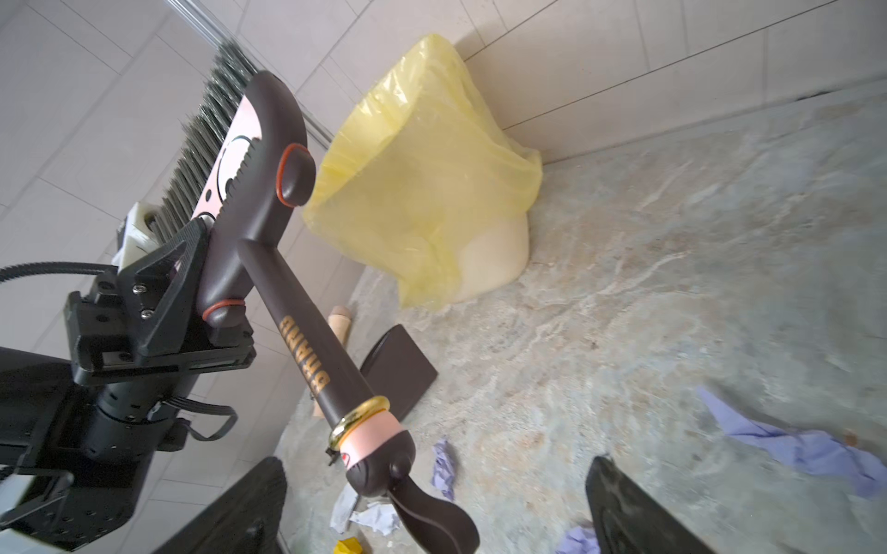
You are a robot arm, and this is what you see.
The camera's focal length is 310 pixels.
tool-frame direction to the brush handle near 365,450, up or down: down
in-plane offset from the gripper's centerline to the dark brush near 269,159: 3.7 inches to the left / 2.9 inches up
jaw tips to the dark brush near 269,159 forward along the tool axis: 5.8 inches
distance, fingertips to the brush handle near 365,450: 1.9 inches
